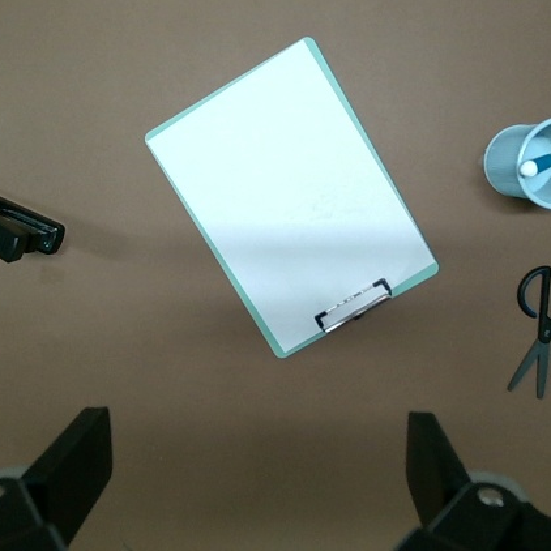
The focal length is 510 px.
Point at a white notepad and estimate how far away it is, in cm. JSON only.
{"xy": [272, 165], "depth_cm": 57.9}
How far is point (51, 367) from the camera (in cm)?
62.1
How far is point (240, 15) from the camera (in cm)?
55.8
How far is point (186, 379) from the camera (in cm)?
62.0
